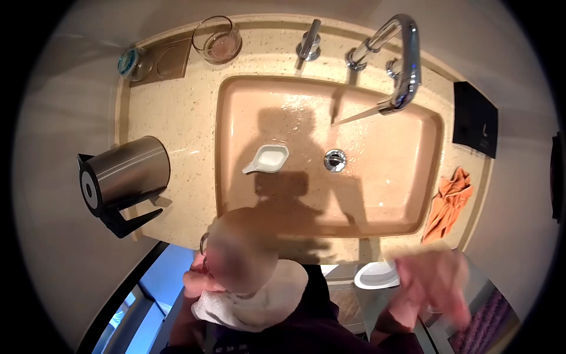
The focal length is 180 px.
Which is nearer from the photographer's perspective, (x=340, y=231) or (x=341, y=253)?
(x=341, y=253)

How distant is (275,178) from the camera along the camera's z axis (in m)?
0.488

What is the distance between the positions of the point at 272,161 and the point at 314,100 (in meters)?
0.190

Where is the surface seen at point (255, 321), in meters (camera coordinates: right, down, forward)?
(-0.042, 0.179, 0.171)

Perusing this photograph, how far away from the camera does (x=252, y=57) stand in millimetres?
306

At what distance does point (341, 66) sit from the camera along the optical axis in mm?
310

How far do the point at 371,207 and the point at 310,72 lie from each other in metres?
0.421

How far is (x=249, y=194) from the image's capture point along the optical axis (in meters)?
0.493

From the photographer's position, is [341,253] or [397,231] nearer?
[341,253]

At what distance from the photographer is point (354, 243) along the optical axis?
1.368ft

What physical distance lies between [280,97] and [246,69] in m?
0.137

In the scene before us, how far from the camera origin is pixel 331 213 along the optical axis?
20.08 inches

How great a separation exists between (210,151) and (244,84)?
0.198 metres

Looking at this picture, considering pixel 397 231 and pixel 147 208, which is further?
pixel 397 231

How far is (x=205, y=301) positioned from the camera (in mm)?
196

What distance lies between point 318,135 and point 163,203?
1.477 feet

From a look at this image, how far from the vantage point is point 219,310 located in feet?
0.594

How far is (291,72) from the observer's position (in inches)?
12.46

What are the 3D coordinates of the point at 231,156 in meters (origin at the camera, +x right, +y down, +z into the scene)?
(-0.154, -0.057, 0.468)

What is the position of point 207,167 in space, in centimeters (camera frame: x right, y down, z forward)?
(-17.8, -2.2, 36.9)

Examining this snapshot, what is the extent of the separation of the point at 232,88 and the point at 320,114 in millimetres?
236
